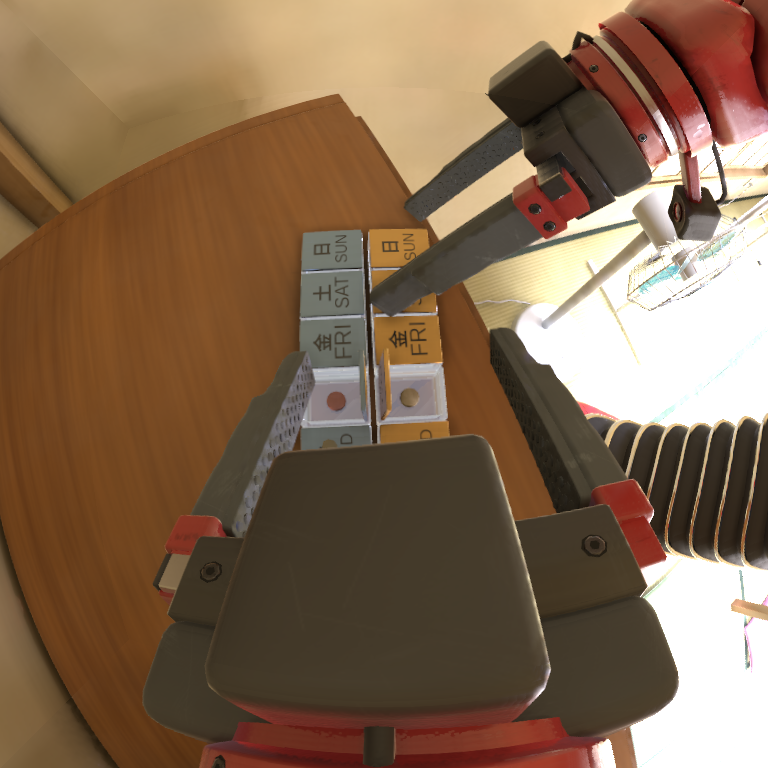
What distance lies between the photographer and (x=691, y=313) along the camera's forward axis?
4.649 ft

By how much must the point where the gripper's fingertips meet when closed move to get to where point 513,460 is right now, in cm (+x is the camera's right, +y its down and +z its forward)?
(7.7, 6.2, 6.4)

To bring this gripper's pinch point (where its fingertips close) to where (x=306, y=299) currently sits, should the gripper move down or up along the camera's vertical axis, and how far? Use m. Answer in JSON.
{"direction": "up", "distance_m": 0.039}

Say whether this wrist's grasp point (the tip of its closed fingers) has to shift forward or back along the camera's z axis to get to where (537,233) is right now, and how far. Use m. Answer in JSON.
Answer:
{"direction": "back", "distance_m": 0.038}

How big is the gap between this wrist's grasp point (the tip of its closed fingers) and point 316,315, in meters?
0.076

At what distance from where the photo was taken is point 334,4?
0.318m

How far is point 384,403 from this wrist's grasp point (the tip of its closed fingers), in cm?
2.7

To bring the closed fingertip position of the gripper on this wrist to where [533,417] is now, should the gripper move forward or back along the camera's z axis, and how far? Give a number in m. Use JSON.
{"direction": "back", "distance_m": 0.060}

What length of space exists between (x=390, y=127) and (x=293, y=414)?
26.65 inches

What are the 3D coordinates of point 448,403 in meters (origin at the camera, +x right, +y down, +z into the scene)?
(0.041, 0.012, 0.238)

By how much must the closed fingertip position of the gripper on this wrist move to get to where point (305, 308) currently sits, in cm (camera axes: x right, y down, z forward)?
(-5.4, -3.3, 5.3)

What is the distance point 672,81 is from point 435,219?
983mm

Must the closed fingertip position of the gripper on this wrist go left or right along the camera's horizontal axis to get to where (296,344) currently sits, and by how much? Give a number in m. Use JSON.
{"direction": "left", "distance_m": 0.064}

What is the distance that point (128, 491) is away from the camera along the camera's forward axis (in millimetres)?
213

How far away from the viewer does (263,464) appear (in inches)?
4.15

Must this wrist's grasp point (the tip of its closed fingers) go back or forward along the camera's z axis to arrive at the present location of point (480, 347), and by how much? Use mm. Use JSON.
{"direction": "forward", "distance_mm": 79}

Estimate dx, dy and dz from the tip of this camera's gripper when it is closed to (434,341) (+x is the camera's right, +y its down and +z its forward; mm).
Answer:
(23, -12, 52)

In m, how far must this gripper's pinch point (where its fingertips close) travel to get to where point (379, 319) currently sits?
0.060

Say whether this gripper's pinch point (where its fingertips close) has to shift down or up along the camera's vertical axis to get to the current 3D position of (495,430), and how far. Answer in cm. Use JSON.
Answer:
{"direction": "down", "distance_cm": 4.3}

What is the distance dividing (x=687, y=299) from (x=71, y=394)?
218.4 centimetres
